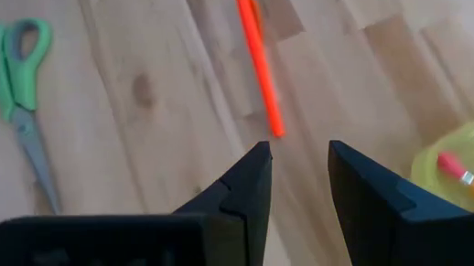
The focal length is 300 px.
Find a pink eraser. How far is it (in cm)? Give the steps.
Location: (449, 164)
Opposite edges: (438, 156), (464, 173)
Size in pixels = √((464 - 438)² + (173 - 156)²) = 31 px
Actual size ≈ 2.3 cm
Depth = focal length × actual size / size in pixels = 300 × 2.3 / 31 = 22.3 cm
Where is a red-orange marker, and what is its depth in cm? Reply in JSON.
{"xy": [248, 8], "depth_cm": 26.1}
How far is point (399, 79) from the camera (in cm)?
24.4
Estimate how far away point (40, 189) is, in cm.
24.2
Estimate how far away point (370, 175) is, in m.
0.076
